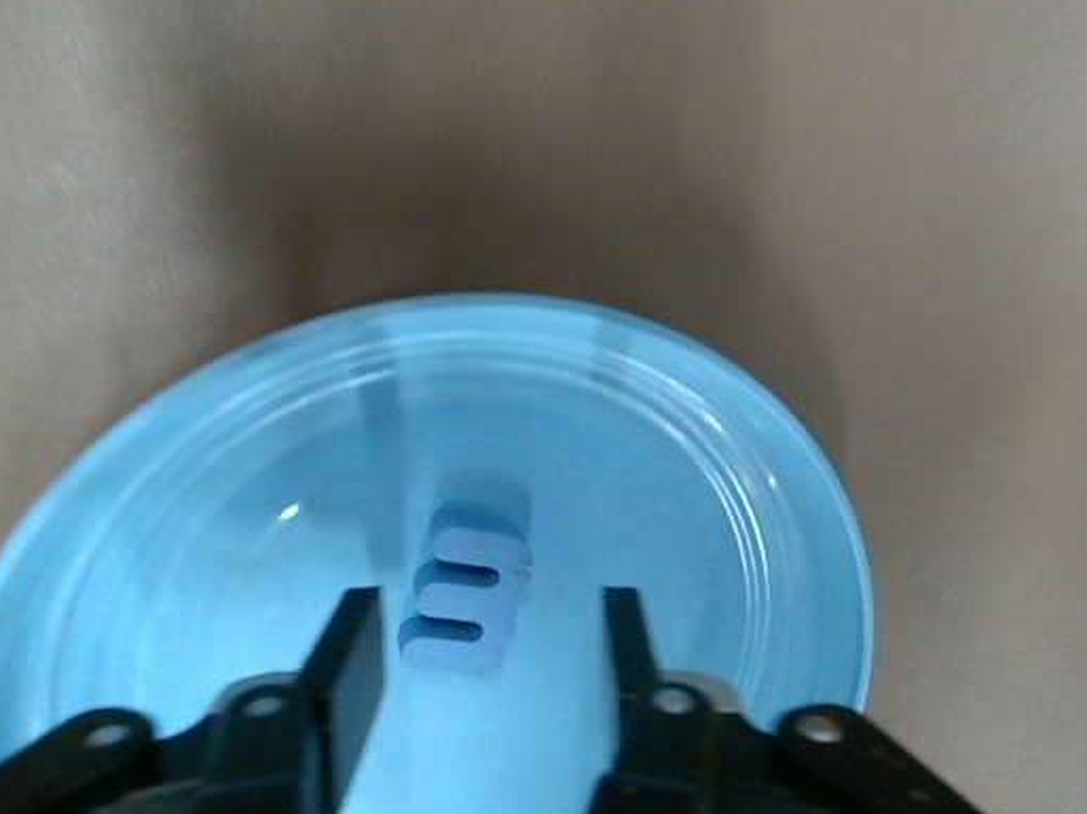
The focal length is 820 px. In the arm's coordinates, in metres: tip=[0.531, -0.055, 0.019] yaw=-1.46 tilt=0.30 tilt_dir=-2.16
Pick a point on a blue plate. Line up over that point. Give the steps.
Blue plate: at (185, 561)
Where the gripper would land: (474, 577)
Gap right in the picture ≈ -0.059 m
Gap up in the picture ≈ 0.013 m
Picture right, in the arm's axes = (cos(yaw), sin(yaw)) = (cos(-1.46), sin(-1.46)) = (0.111, -0.994)
Picture up, in the arm's axes = (-sin(yaw), cos(yaw)) = (0.994, 0.111)
Move = gap right · picture right + gap up · picture up = -0.059 · (0.111, -0.994) + 0.013 · (0.994, 0.111) = (0.006, 0.060) m
Goal = tip + move = (0.531, -0.055) + (0.006, 0.060) = (0.537, 0.005) m
Distance to move = √(0.006² + 0.060²) = 0.060 m
Lined up before the move (within 0.02 m)? 0.060 ≥ 0.02, so no
